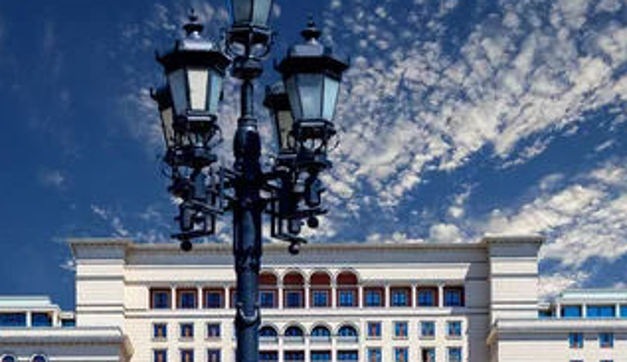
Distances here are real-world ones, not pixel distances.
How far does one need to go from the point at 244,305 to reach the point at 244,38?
2880mm

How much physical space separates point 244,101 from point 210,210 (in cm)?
122

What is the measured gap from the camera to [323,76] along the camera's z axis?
50.8 feet

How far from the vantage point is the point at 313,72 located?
15.5 metres

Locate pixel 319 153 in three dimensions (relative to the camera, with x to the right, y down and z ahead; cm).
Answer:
(6, -30, 1558)

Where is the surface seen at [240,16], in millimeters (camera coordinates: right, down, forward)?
(-787, -1765, 15552)

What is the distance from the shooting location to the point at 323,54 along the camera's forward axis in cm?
1540

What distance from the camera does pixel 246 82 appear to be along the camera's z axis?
15.7m

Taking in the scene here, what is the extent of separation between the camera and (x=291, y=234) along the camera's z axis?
16.2 metres

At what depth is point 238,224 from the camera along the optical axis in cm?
1543

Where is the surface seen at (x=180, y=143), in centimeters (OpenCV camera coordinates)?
(-142, -40, 1548)

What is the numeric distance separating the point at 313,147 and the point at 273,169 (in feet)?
1.62

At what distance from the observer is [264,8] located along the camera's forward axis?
51.1 ft

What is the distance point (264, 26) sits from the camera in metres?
15.6

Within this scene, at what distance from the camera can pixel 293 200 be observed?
1598 centimetres
